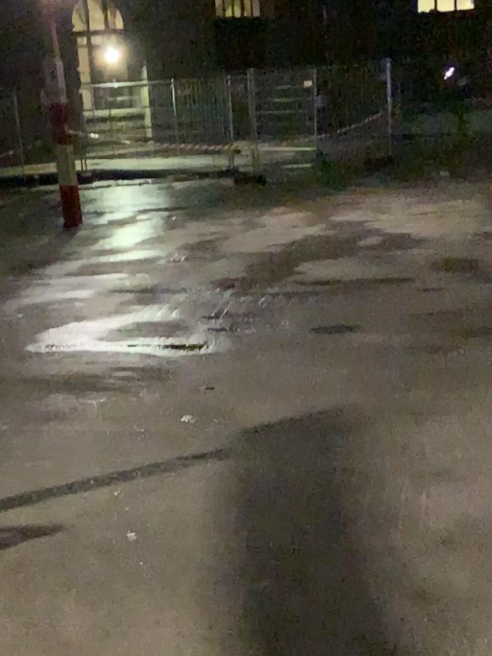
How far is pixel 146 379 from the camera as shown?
4.87 m

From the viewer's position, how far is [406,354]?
5.00 meters

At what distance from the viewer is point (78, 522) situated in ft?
10.2

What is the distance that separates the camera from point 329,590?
2.59 meters

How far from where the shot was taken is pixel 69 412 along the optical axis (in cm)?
436

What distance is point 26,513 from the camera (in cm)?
322

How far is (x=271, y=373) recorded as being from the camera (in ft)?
15.7

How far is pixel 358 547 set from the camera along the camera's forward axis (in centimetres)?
282

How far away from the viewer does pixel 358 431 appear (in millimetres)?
3817
